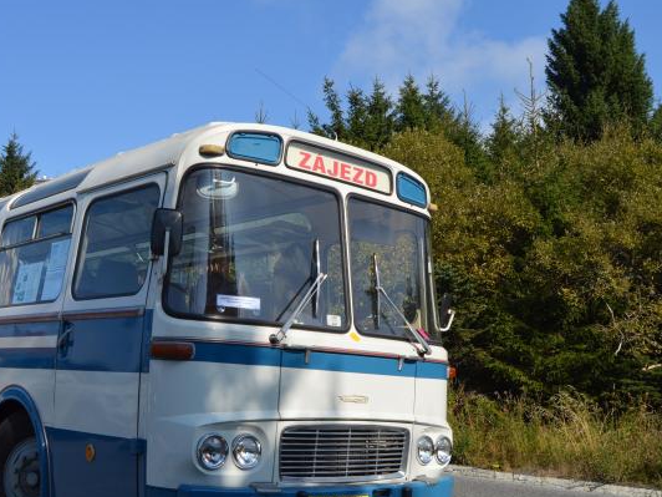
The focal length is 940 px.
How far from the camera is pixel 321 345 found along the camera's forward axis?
615cm

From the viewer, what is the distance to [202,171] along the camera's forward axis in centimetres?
613

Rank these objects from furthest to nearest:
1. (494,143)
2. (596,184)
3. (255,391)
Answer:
(494,143), (596,184), (255,391)

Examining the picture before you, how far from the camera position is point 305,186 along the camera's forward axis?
259 inches

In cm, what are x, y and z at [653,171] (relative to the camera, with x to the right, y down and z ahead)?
(782, -188, 2352)

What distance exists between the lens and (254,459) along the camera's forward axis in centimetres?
574

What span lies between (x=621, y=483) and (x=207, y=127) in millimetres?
8452

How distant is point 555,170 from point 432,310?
17.3m

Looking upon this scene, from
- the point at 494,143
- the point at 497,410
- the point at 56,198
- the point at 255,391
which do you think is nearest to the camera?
the point at 255,391

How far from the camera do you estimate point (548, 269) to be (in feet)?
67.2

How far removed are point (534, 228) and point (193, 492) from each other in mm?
18021

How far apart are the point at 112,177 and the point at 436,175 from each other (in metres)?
20.4

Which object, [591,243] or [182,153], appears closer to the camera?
[182,153]

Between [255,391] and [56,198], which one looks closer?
[255,391]

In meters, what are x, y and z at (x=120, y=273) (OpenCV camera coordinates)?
(-1.47, 0.17, 6.49)

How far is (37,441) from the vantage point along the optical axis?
7.01 metres

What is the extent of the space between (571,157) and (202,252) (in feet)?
72.3

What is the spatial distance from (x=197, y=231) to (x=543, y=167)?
2008 centimetres

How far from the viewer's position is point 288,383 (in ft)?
19.5

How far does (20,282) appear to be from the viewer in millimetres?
7928

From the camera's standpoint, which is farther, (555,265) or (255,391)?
(555,265)

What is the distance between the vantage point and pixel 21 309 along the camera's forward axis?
770 cm

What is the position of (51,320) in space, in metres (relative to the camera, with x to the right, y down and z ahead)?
(-2.15, 0.56, 7.15)
